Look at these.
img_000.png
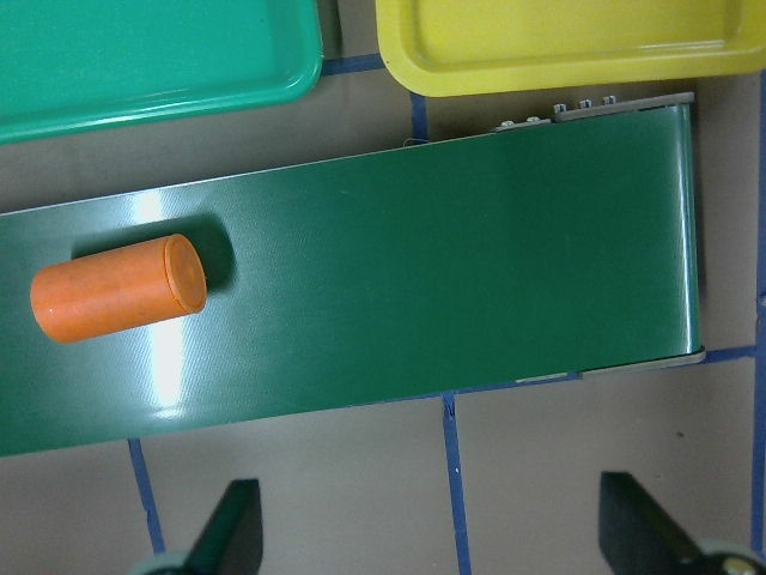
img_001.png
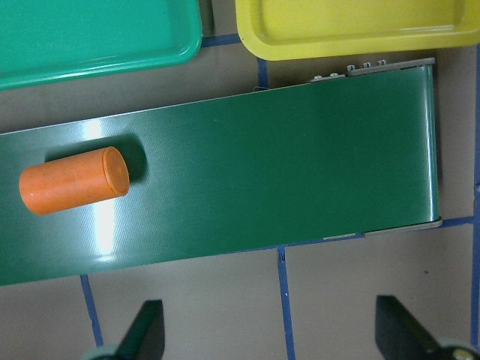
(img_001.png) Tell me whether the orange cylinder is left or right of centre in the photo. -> left
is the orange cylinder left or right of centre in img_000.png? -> left
